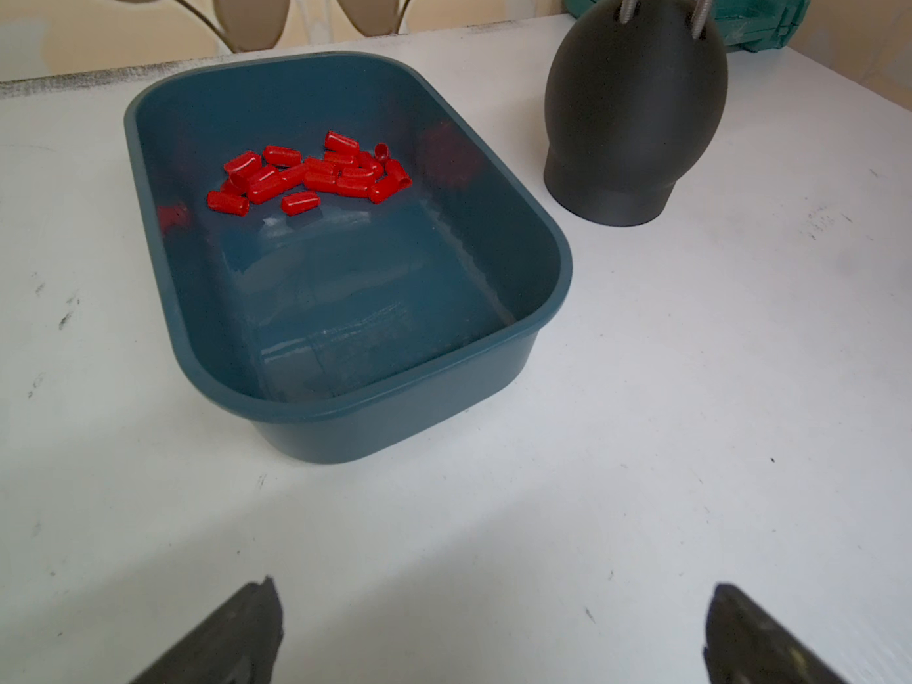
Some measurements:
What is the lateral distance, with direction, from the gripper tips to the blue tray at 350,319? 80 millimeters to the left
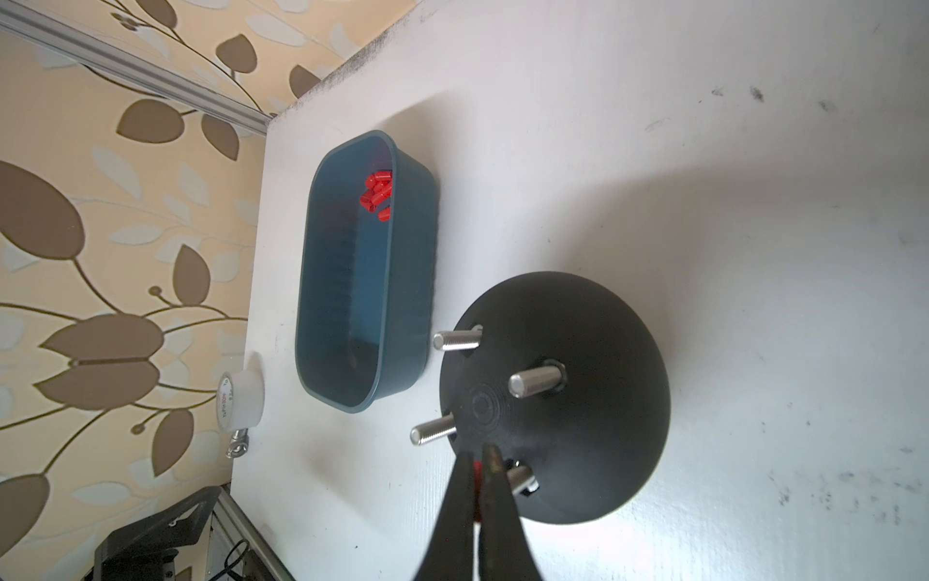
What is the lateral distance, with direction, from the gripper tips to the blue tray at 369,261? 130 millimeters to the left
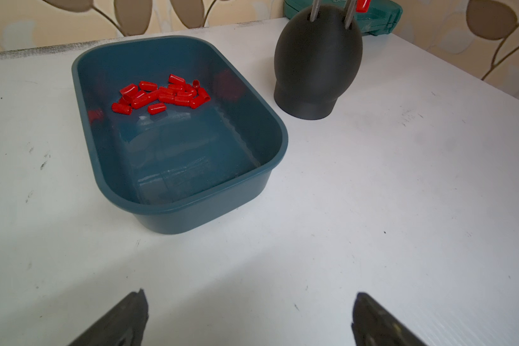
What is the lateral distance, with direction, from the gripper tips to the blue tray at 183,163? 78 millimeters to the left
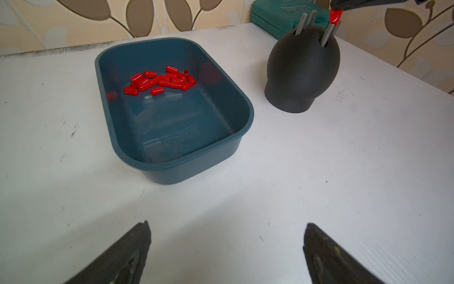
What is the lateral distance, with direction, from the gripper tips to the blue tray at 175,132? 81 millimeters to the left
